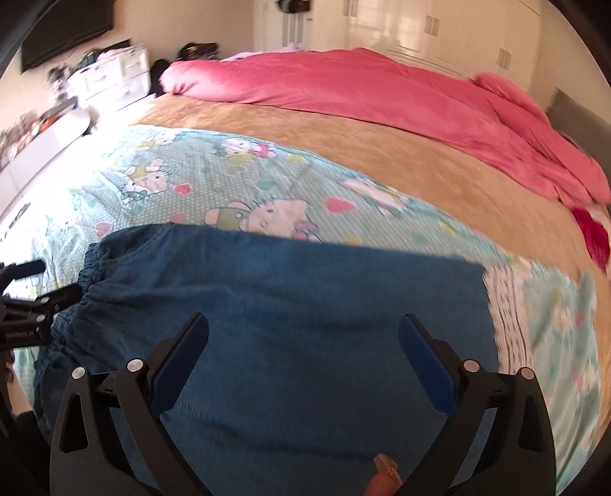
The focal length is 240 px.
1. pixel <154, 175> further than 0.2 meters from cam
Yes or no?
Yes
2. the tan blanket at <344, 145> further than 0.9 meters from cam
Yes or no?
No
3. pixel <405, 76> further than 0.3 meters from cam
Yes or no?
Yes
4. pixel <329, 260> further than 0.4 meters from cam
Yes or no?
No
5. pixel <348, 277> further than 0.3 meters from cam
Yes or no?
No
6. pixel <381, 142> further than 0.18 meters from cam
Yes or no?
Yes
